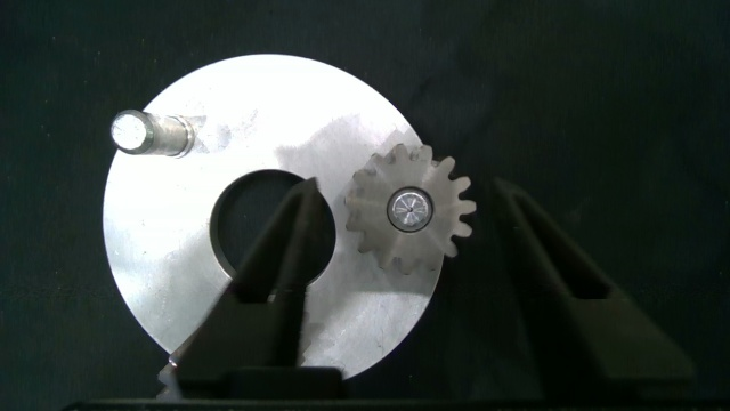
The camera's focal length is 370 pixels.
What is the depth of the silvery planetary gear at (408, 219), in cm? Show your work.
Physical size ≈ 3.8 cm
Edges: (404, 272), (415, 149)
Size in pixels = √((415 - 404)² + (272 - 149)²) = 123 px
Distance = focal length × physical size / size in pixels = 370 × 3.8 / 123 = 11.4 cm
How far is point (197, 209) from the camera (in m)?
0.149
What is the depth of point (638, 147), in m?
0.148
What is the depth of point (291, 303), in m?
0.081
